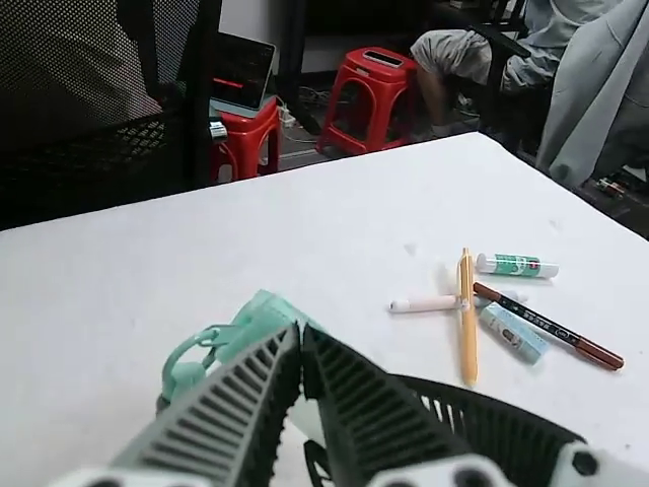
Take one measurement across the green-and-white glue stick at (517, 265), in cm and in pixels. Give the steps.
True span: about 7.3 cm
Endpoints: (475, 262), (558, 269)
Span in the image = sqrt((558 - 475)^2 + (269 - 262)^2) = 83 px
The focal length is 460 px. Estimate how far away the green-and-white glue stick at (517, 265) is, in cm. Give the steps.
Distance from the camera = focal length * true span / span in the image = 460 * 7.3 / 83 = 40.5 cm
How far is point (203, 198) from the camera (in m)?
0.447
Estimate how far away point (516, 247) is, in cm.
44.2
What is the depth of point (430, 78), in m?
1.257
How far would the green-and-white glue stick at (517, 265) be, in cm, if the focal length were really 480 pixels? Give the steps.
Distance from the camera = focal length * true span / span in the image = 480 * 7.3 / 83 = 42.2 cm
